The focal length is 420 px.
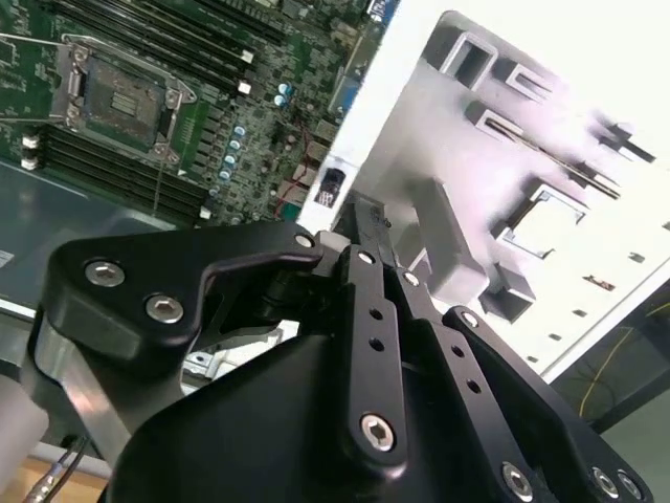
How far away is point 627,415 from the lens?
175.4cm

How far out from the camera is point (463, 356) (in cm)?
9.5

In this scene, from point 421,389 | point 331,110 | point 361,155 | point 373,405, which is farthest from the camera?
point 331,110

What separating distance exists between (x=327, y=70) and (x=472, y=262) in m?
0.18

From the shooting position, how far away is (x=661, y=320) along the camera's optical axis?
1.46 metres

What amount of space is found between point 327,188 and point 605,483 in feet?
0.50

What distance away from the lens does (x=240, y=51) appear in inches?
12.05

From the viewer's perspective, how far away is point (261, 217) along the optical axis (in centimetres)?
38.2

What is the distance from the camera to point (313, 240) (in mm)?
120

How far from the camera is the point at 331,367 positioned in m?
0.08

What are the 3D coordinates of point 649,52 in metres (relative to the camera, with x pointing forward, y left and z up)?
(0.313, -0.241, 0.149)

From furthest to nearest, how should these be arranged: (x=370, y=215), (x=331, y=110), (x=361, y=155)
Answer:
(x=331, y=110), (x=361, y=155), (x=370, y=215)

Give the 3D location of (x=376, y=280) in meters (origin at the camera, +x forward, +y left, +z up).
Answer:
(0.112, -0.012, -0.009)

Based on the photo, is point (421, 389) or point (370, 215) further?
point (370, 215)

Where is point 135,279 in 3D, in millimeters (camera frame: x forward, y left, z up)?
(76, 36, -6)

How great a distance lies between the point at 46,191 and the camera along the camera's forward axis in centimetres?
35.1

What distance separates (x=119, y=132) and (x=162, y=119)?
1.57 inches

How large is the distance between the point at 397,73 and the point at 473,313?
104mm

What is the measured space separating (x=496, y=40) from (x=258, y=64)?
7.06 inches

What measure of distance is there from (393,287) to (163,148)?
0.947 ft

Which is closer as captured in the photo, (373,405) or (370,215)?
(373,405)

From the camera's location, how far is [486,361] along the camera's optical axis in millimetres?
108

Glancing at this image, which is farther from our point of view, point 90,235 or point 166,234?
point 90,235
